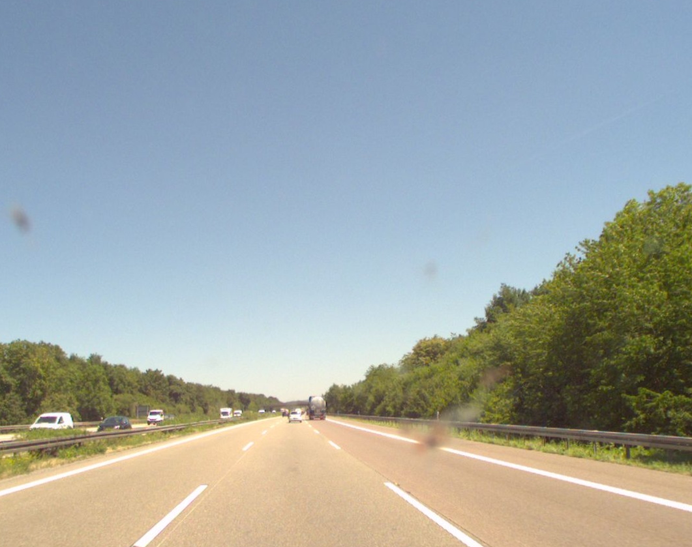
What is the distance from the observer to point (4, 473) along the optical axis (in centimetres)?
1440

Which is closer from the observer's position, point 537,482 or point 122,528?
point 122,528

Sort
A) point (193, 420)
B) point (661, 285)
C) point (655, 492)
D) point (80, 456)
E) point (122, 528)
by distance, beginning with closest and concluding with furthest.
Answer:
point (122, 528) < point (655, 492) < point (80, 456) < point (661, 285) < point (193, 420)

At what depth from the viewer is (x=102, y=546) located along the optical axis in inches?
252

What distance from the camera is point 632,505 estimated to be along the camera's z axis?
30.9 feet

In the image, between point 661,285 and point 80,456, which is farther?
point 661,285

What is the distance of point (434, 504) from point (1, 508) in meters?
7.02

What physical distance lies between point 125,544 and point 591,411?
28.6m

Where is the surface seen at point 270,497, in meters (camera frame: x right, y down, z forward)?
(-1.33, 3.79, 10.33)

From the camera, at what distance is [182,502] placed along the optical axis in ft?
31.6

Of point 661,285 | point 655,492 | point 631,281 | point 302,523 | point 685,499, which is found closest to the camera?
point 302,523

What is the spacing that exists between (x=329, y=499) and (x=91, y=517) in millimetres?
3900

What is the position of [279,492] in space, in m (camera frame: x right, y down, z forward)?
(-1.26, 3.94, 11.04)

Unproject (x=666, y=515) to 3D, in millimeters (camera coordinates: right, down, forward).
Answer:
(4312, 3267, 8657)

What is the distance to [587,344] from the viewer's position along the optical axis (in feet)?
113

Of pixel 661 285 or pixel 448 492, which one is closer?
pixel 448 492

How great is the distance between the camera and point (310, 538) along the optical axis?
22.5ft

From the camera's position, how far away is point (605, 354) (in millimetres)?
31889

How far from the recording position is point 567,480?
12814 mm

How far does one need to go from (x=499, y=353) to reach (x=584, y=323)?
16466 millimetres

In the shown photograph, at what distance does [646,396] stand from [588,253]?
14.7m

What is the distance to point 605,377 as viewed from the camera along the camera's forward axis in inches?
1110

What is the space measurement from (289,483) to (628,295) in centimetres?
2126
